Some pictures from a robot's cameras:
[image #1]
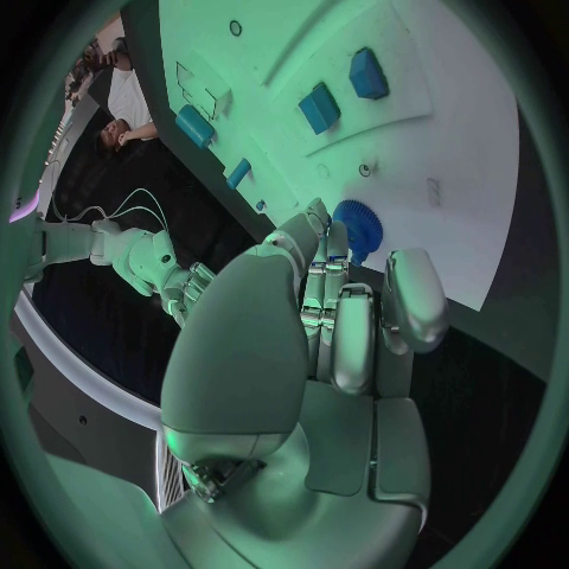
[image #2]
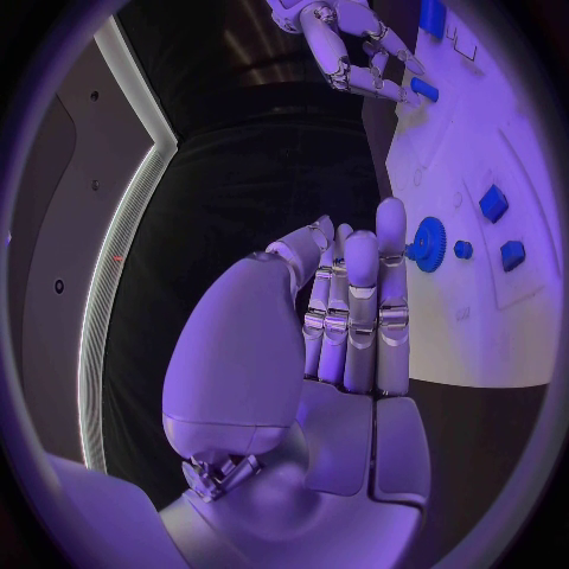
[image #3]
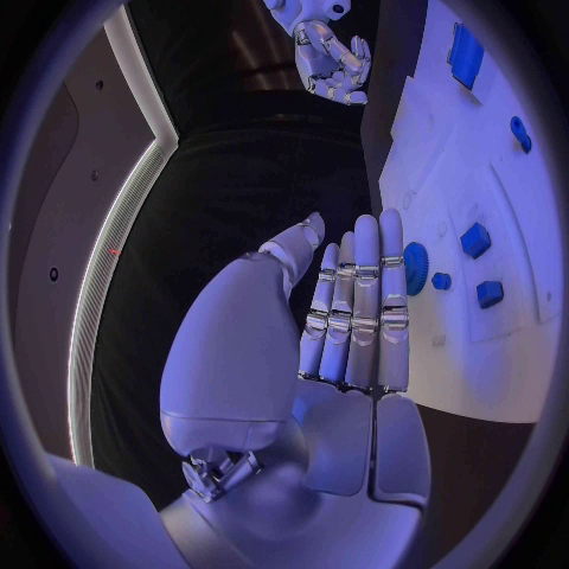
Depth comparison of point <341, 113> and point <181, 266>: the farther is point <341, 113>.
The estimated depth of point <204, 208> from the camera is eighty-six centimetres.
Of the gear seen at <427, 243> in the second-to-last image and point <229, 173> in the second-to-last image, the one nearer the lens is the gear seen at <427, 243> in the second-to-last image.
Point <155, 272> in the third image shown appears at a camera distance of seventy-six centimetres.
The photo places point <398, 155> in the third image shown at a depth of twenty-two centimetres.
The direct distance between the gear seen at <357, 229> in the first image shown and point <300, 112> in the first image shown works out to ten centimetres.
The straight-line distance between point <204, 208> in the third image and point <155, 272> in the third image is forty-three centimetres.
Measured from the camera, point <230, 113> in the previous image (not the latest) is one hundred eleven centimetres away.
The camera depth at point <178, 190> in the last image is ninety-seven centimetres.
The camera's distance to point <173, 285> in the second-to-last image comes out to seventy-four centimetres.
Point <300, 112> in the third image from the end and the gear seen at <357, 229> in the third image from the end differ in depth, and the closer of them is point <300, 112> in the third image from the end.
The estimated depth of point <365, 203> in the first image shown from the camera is fourteen centimetres.
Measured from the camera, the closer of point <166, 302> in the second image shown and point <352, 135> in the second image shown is point <166, 302> in the second image shown.
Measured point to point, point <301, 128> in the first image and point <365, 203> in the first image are eight centimetres apart.
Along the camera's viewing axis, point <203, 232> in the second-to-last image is eighty centimetres out.
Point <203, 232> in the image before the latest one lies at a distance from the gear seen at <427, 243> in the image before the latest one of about ninety-three centimetres.
